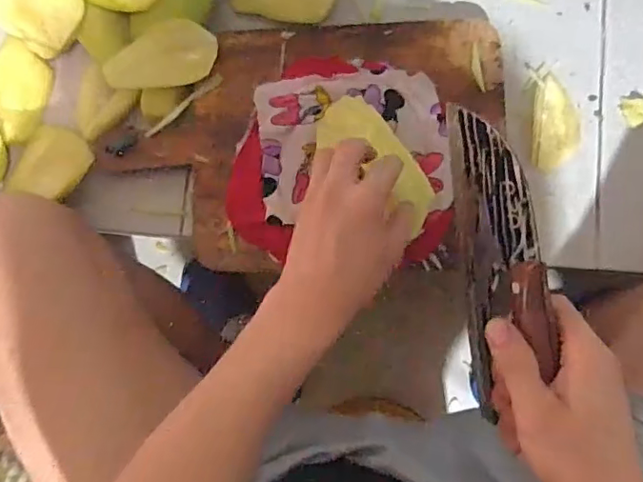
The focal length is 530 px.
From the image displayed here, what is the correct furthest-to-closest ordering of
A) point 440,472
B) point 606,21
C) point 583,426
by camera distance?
point 606,21 > point 440,472 > point 583,426

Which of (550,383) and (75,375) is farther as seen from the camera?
(75,375)

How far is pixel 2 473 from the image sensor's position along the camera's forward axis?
53.4cm

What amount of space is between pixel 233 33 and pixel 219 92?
0.197 ft

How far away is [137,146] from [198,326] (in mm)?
187

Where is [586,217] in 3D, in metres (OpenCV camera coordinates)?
(0.251, -0.024, 0.495)

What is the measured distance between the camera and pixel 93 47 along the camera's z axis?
20.13 inches

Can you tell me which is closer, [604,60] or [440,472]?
[440,472]

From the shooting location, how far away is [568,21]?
1.650 feet

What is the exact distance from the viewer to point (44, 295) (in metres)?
0.422

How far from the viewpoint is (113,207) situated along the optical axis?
1.695 feet

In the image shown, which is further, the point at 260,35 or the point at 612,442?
the point at 260,35

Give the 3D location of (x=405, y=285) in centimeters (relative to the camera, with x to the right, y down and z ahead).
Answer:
(7.6, 3.8, 48.1)

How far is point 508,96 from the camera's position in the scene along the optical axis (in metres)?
0.501

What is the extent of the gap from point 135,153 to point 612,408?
44.6 cm

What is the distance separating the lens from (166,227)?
526mm

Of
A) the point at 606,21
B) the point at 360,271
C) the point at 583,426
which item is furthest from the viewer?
the point at 606,21

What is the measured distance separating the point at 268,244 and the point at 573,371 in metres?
0.276

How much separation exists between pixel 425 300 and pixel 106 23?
0.401 m

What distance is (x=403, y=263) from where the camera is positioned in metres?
0.481

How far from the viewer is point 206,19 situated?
50.1 centimetres

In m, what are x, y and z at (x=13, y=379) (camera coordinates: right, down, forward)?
(-0.233, 0.103, 0.422)

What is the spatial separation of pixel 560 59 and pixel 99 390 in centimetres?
52.1
